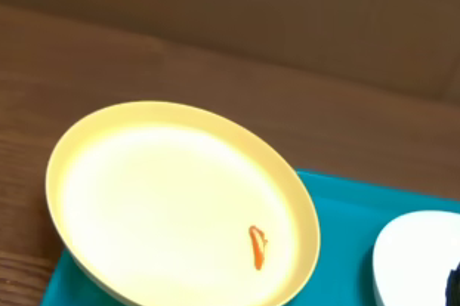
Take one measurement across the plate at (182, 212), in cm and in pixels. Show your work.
Real size ≈ 17.7 cm
Opposite edges: (51, 212), (314, 212)
Apparent size = 314 − 51 = 263 px
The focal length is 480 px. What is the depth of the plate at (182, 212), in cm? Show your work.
Depth = focal length × real size ÷ apparent size = 480 × 17.7 ÷ 263 = 32.3 cm
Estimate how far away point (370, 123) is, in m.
0.53
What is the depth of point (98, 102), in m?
0.45
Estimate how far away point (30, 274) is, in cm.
27.8
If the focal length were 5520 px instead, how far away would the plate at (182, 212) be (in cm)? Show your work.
Depth = focal length × real size ÷ apparent size = 5520 × 17.7 ÷ 263 = 371.5 cm
